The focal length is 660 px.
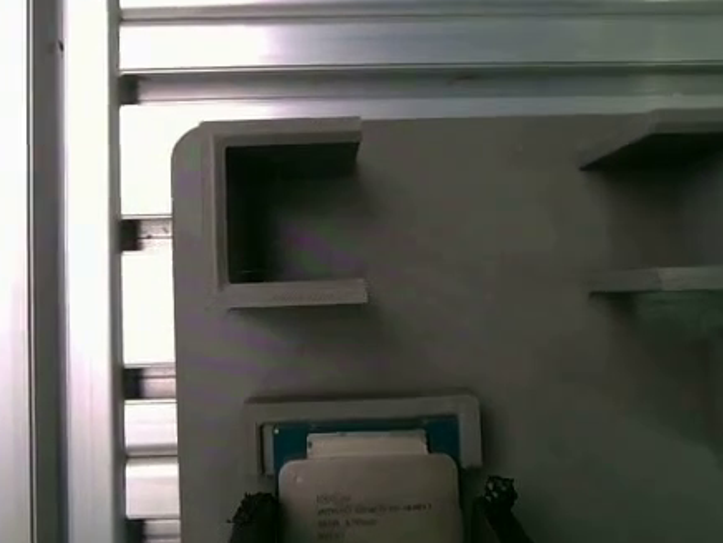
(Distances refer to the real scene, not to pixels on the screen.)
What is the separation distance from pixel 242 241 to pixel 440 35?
8.2 cm

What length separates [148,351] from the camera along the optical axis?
17.5 cm

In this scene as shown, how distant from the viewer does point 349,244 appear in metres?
0.17

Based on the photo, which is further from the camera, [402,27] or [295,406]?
[402,27]

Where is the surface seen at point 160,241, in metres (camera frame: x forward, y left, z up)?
(0.177, 0.055, 0.008)

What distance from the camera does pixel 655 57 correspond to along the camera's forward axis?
18.7cm

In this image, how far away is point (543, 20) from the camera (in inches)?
7.26

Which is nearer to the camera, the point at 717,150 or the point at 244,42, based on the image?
the point at 717,150

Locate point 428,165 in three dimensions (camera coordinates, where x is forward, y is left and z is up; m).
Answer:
(0.175, -0.018, 0.028)

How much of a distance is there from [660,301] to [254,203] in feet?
0.36

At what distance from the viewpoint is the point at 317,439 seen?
0.16 metres

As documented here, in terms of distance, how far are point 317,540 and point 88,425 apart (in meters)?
0.07

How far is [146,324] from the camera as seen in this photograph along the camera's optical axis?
6.88 inches

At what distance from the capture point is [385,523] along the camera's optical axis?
153 mm

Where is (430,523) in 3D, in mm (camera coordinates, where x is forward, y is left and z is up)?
(153, -16, -58)

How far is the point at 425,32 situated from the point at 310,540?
135 millimetres

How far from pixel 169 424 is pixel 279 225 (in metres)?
0.06

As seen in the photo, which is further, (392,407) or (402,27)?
(402,27)

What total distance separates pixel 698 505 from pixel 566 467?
3.7 cm

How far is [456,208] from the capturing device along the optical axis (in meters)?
0.17

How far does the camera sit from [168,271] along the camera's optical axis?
175 millimetres
